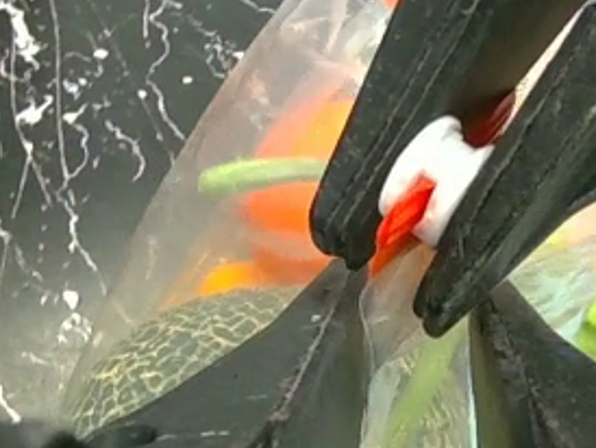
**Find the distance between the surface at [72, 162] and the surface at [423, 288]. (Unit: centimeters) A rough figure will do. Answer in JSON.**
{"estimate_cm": 35}

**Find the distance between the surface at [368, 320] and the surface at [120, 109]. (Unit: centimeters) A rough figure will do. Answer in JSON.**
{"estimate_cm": 36}

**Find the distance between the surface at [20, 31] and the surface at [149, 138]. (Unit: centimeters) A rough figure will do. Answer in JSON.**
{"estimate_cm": 10}

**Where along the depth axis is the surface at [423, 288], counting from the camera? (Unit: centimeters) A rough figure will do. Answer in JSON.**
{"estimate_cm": 11}

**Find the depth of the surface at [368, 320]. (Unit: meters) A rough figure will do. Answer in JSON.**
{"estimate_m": 0.13}

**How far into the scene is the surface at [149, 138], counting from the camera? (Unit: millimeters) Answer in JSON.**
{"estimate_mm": 454}

